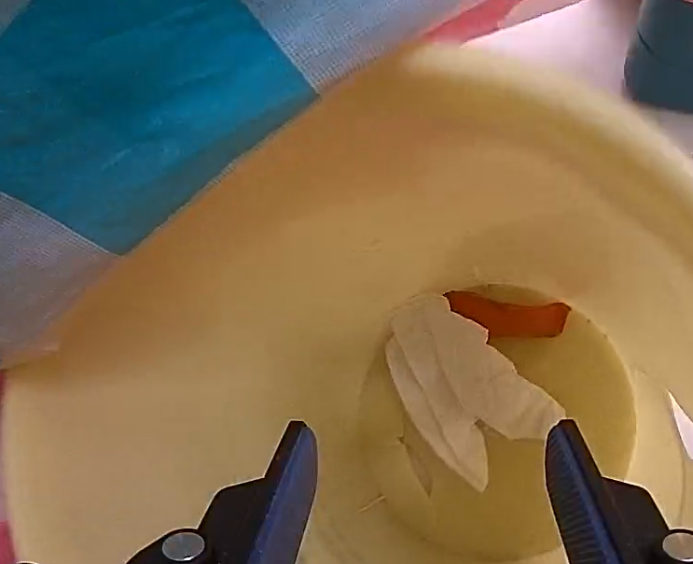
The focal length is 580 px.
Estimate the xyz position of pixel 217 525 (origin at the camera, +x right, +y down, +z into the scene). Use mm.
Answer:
(-21, 37, 82)

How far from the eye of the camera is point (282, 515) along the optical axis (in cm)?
8.9

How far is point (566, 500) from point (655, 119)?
1.027 ft

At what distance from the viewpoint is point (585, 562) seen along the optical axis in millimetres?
78

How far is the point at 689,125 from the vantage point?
1.026ft

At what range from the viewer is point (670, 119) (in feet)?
1.040

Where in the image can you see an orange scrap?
(510,315)

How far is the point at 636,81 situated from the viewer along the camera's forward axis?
0.320m

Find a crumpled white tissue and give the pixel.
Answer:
[468,385]

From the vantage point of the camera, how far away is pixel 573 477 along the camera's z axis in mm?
90

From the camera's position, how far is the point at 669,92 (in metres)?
0.307

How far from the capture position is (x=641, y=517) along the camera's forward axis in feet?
0.249

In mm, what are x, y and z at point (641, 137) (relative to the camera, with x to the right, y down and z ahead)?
(57, -29, 100)
